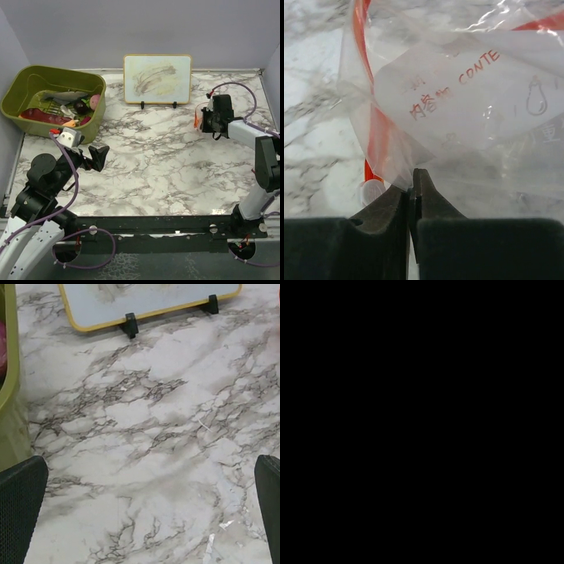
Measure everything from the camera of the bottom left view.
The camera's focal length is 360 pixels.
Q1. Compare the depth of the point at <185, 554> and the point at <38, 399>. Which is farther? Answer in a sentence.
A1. My answer is the point at <38, 399>.

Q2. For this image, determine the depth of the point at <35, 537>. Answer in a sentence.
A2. The depth is 380 millimetres.

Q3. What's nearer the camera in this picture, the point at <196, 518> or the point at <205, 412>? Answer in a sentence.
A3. The point at <196, 518> sits closer.

